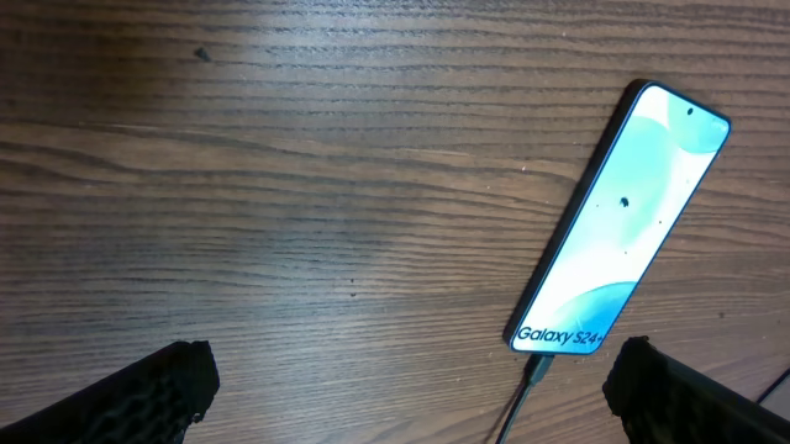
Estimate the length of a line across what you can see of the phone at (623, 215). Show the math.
Real span ≈ 15.5 cm
Edges: (553, 353), (684, 97)
Span in pixels = √((684 − 553)² + (353 − 97)²) = 288 px
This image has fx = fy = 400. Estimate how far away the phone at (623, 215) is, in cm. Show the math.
Distance from the camera = focal length × real span ÷ span in pixels = 400 × 15.5 ÷ 288 = 21.5 cm
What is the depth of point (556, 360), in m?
0.27
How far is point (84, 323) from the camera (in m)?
0.15
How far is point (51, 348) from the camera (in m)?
0.15
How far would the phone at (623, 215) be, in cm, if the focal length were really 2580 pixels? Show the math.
Distance from the camera = focal length × real span ÷ span in pixels = 2580 × 15.5 ÷ 288 = 138.9 cm
